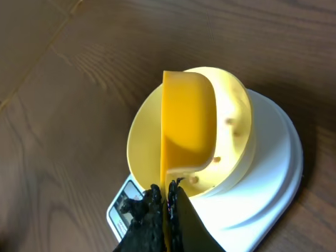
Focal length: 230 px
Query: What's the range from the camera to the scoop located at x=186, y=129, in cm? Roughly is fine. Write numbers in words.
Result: Ten centimetres
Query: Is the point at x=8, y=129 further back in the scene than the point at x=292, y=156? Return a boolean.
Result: True
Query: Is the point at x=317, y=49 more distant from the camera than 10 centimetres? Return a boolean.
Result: True
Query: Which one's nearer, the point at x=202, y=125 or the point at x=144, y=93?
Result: The point at x=202, y=125
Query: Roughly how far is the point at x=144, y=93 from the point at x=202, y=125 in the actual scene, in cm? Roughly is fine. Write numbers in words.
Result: Twenty-eight centimetres
